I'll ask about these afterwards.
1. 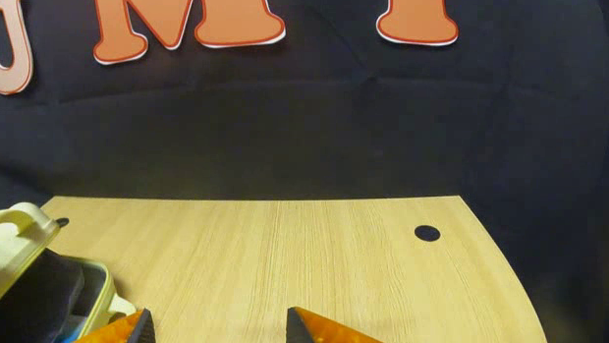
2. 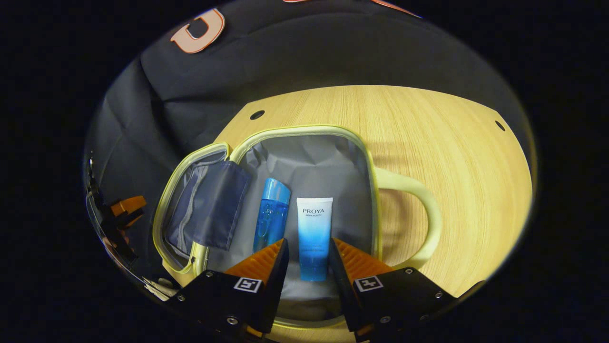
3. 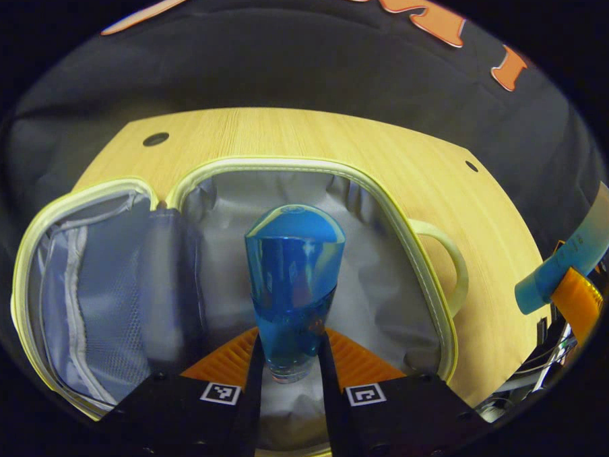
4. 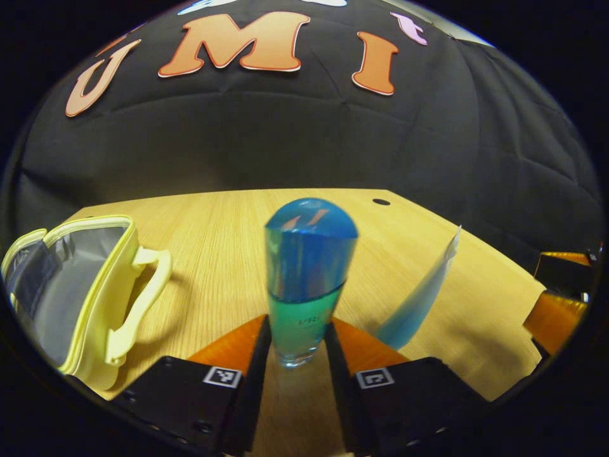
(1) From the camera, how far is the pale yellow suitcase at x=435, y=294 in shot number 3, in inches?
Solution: 6.4 in
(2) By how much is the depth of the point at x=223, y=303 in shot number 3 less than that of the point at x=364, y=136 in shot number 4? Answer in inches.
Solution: 15.7 in
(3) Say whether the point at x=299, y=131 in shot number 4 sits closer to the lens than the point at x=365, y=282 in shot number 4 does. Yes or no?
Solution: no
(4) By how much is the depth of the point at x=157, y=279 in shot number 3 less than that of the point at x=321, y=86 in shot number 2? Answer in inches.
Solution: 11.7 in
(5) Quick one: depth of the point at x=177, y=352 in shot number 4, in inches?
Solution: 5.1 in
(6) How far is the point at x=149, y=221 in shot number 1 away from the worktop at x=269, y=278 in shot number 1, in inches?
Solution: 12.6 in
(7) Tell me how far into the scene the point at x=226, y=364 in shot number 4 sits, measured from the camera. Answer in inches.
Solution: 2.8 in
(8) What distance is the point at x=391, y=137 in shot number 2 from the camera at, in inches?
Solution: 11.5 in
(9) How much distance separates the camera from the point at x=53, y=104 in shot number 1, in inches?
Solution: 19.7 in
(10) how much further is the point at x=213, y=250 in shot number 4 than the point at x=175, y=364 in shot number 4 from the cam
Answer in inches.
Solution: 9.5 in
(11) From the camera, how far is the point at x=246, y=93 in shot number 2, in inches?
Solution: 17.9 in
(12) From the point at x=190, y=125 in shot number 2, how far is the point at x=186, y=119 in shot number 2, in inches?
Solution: 1.3 in
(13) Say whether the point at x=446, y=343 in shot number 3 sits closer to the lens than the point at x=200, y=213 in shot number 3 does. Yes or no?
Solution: yes
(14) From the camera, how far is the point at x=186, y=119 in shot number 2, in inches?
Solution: 14.5 in
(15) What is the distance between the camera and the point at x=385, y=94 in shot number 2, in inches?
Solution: 14.5 in
